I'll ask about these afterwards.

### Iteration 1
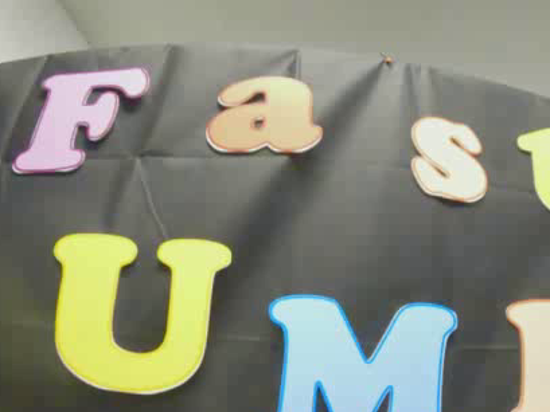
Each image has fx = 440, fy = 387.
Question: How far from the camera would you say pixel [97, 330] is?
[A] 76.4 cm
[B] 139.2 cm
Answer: [A] 76.4 cm

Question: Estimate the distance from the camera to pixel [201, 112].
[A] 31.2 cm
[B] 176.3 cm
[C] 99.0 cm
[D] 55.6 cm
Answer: [C] 99.0 cm


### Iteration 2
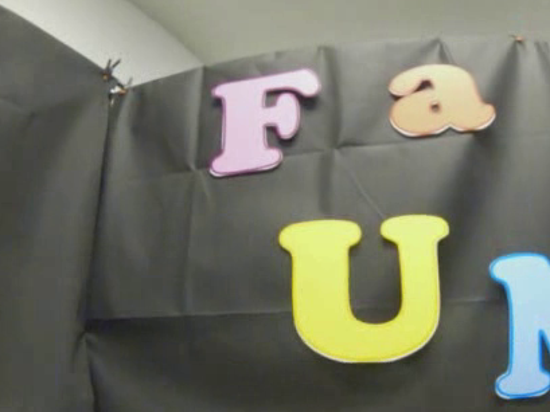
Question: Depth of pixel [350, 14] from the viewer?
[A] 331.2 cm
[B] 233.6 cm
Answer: [B] 233.6 cm

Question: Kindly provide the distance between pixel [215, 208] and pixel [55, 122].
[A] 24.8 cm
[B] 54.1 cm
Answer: [B] 54.1 cm

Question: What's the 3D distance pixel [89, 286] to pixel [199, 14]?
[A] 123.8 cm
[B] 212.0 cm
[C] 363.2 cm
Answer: [B] 212.0 cm

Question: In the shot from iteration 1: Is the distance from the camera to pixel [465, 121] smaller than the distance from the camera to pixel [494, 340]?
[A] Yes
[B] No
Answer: [B] No


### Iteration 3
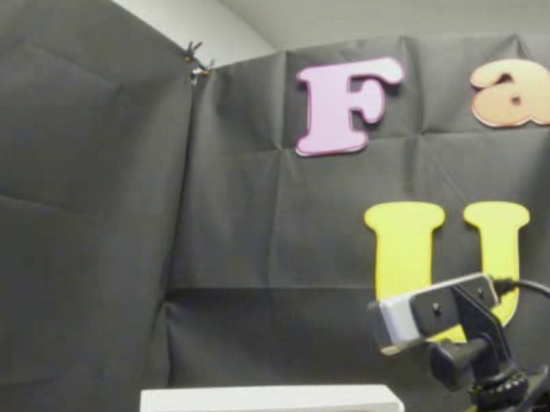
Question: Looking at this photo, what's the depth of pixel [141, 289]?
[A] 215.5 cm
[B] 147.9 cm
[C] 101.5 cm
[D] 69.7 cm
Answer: [C] 101.5 cm

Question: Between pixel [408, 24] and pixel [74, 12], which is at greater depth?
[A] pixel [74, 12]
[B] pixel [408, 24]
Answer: [B] pixel [408, 24]

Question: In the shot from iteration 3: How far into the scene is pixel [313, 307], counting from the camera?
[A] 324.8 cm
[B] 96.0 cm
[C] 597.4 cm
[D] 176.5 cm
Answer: [B] 96.0 cm

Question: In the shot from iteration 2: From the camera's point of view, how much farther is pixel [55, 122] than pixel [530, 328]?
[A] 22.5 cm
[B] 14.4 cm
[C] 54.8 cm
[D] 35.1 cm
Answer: [D] 35.1 cm

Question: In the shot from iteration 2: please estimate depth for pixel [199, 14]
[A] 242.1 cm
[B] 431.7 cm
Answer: [A] 242.1 cm

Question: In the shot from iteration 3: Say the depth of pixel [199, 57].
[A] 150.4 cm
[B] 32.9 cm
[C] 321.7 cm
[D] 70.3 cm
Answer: [A] 150.4 cm

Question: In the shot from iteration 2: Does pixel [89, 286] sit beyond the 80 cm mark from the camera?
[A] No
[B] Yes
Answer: [B] Yes

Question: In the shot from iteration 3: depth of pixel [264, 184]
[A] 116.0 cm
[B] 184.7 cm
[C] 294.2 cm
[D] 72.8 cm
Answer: [A] 116.0 cm

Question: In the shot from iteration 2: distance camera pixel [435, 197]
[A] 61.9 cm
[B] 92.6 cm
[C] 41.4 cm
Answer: [B] 92.6 cm

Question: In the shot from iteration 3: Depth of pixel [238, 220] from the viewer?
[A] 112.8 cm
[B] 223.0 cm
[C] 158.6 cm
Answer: [A] 112.8 cm

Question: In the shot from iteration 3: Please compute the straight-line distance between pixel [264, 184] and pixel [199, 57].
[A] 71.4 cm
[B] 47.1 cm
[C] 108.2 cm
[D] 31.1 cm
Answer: [A] 71.4 cm

